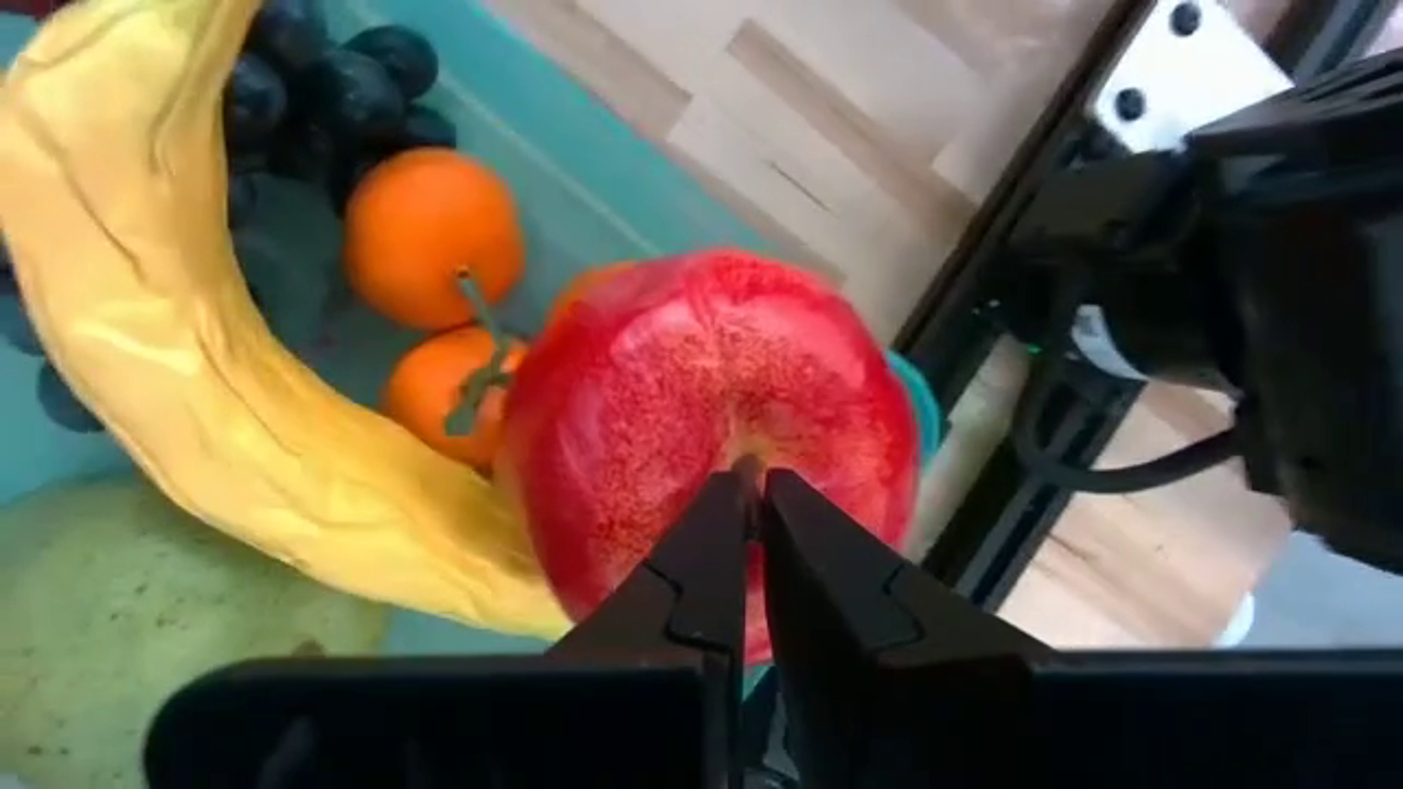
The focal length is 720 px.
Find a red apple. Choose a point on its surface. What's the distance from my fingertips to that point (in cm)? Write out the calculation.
Where the fingertips would meet: at (766, 511), depth ~ 10.9 cm
Red apple: at (713, 439), depth ~ 11.3 cm
Forward = object depth - fingertip depth = 11.3 - 10.9 = 0.4 cm
Right of the fingertips ~ -0.8 cm
Down from the fingertips ~ -1.1 cm
Distance = sqrt(forward**2 + right**2 + down**2) = sqrt(0.4**2 + (-0.8)**2 + (-1.1)**2) = 1.4 cm
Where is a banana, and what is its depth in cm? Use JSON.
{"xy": [198, 375], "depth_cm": 12.5}
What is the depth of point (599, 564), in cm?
11.2
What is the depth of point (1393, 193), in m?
0.09
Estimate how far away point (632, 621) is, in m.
0.06
